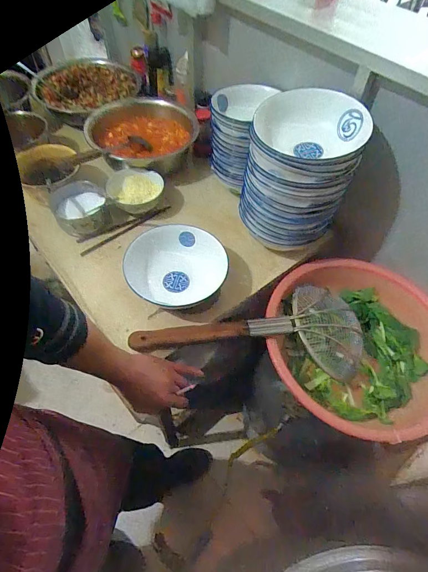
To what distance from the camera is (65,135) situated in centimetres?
99.2

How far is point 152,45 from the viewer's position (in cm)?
112.9

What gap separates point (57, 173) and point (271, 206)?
553mm

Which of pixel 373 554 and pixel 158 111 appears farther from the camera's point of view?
pixel 158 111

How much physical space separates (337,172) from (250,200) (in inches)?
7.45

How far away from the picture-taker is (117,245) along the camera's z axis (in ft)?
2.65

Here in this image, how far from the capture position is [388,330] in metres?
0.82

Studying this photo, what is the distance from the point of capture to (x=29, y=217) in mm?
822

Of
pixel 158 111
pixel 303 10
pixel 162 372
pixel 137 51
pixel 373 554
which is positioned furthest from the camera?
pixel 137 51

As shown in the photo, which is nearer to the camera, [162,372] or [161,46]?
[162,372]

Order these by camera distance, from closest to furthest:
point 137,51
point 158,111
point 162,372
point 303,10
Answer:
point 162,372
point 303,10
point 158,111
point 137,51

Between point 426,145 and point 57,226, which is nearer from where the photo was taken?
point 426,145

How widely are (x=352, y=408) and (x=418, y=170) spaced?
1.682ft

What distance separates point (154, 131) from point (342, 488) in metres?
1.28

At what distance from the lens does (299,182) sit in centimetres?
60.6

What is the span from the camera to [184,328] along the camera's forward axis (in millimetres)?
678

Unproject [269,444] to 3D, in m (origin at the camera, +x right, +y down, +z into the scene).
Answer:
(0.203, 0.582, 1.254)

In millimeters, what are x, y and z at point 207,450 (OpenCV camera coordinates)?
(-24, 618, 1281)

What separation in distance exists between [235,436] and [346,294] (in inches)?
29.23

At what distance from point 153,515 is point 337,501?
615mm

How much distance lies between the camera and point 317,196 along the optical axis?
0.63 m

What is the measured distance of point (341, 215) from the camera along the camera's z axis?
0.78 meters

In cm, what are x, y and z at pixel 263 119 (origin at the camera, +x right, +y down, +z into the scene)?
(10.3, -34.8, 71.3)
